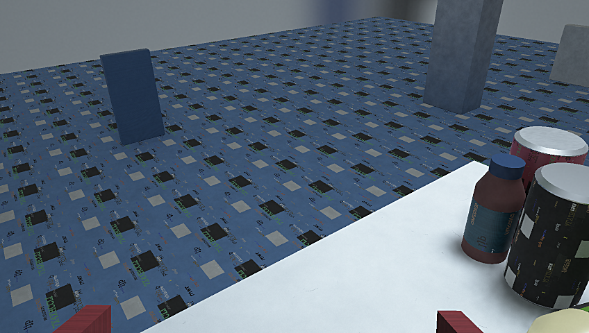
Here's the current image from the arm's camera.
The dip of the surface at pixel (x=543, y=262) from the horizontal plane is 90 deg.
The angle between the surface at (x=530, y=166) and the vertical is 0 deg.
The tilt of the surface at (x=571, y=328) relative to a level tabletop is 31 deg.
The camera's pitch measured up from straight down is 61 deg.
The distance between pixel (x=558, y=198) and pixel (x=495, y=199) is 68 mm.
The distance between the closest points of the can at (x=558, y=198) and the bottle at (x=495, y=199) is 7 mm.
